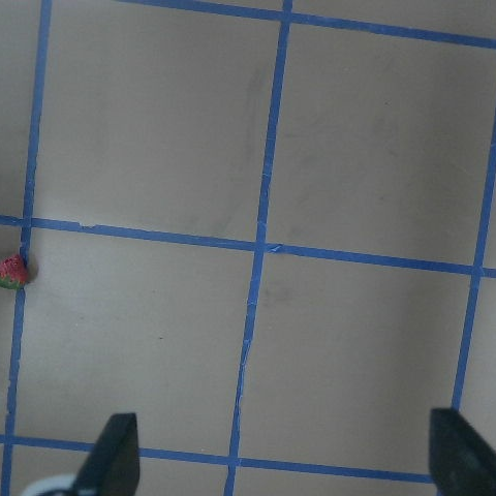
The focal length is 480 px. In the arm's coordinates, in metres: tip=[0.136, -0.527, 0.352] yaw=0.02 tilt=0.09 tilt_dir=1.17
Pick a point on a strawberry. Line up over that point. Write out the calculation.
Strawberry: pixel (9, 274)
Going straight down, the gripper lands at: (247, 298)
Offset right in the picture ≈ -0.234 m
Offset up in the picture ≈ 0.033 m
Picture right, in the arm's axes = (cos(yaw), sin(yaw)) = (cos(0.02), sin(0.02)) = (1.000, 0.020)
Picture up, in the arm's axes = (-sin(yaw), cos(yaw)) = (-0.020, 1.000)
Move = offset right · picture right + offset up · picture up = -0.234 · (1.000, 0.020) + 0.033 · (-0.020, 1.000) = (-0.235, 0.028) m
Target = tip + move = (0.136, -0.527) + (-0.235, 0.028) = (-0.099, -0.499) m
Length of the move = √((-0.235)² + 0.028²) = 0.237 m
Already lined up (within 0.02 m)? 0.237 ≥ 0.02, so no
